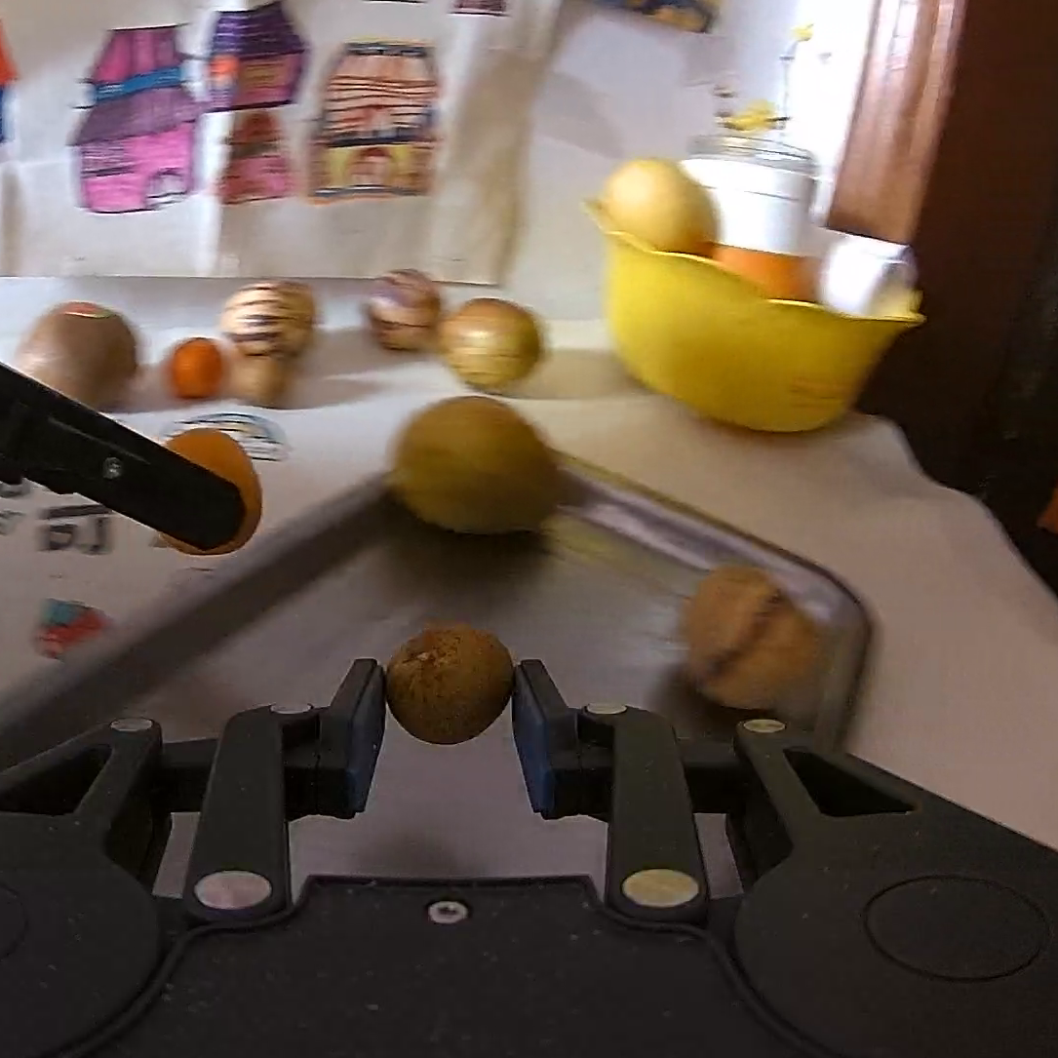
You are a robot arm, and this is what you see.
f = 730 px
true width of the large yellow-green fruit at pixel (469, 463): 63 millimeters
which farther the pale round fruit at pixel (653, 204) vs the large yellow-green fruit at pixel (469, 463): the pale round fruit
